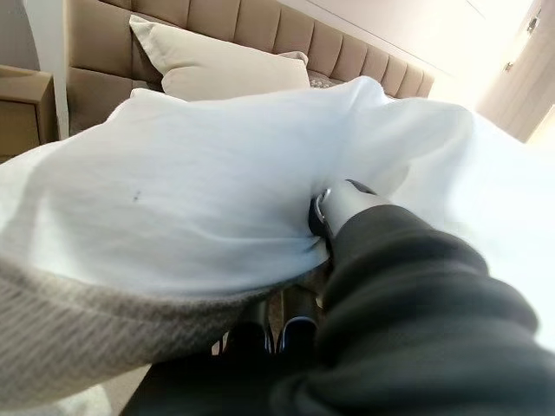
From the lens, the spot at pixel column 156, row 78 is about 38 inches away.
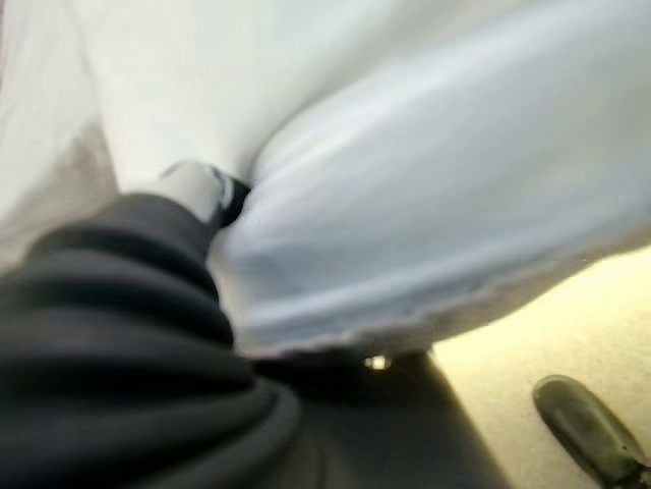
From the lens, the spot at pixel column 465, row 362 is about 16 inches away.
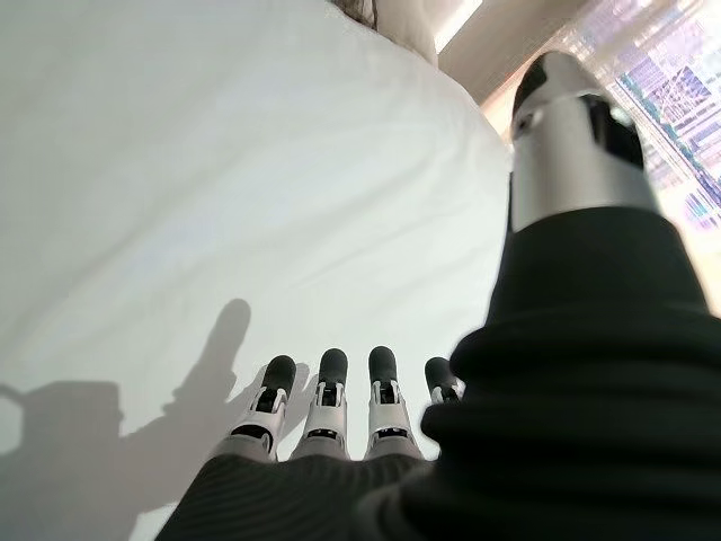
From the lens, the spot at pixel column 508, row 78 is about 103 inches away.
